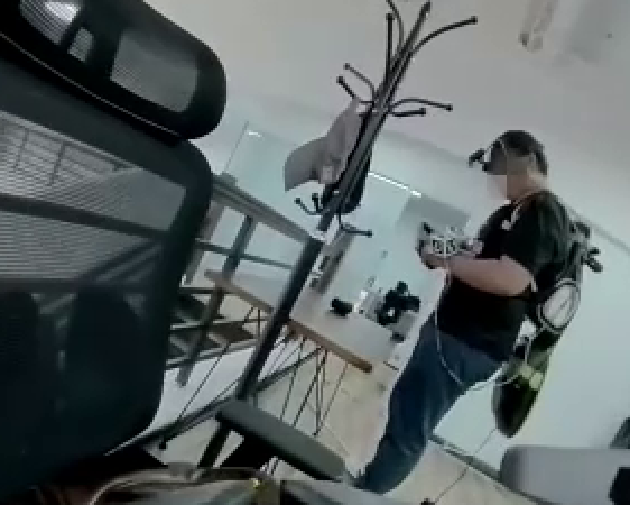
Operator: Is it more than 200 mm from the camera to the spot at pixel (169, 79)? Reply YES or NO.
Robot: YES
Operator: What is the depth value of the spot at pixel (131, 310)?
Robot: The distance from the camera to the spot at pixel (131, 310) comes out to 441 mm.
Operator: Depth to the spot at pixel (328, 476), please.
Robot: Along the camera's viewing axis, the spot at pixel (328, 476) is 463 mm out.
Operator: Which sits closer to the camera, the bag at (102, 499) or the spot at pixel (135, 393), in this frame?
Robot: Between the spot at pixel (135, 393) and the bag at (102, 499), the nearer to the camera turns out to be the bag at (102, 499).
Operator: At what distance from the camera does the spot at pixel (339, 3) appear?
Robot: Seen from the camera, the spot at pixel (339, 3) lies at a depth of 3213 mm.
